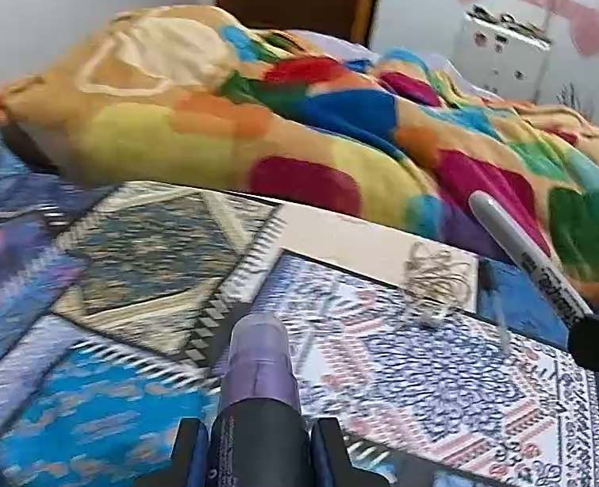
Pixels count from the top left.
**Question:** At what distance from the camera does the purple cap appear, in inches? Format: JSON
**Answer:** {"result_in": 4.9}

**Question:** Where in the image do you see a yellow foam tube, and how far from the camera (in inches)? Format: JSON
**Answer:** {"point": null, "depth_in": null}

**Question:** camera to the colourful blanket @ (340, 134) distance pls
Use inches. Format: JSON
**Answer:** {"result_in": 24.8}

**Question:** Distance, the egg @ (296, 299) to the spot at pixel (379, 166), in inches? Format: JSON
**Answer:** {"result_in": null}

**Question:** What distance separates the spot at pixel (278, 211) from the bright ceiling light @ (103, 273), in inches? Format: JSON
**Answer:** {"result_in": null}

**Question:** Point to a patterned bedspread. Format: JSON
**Answer:** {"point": [102, 435]}

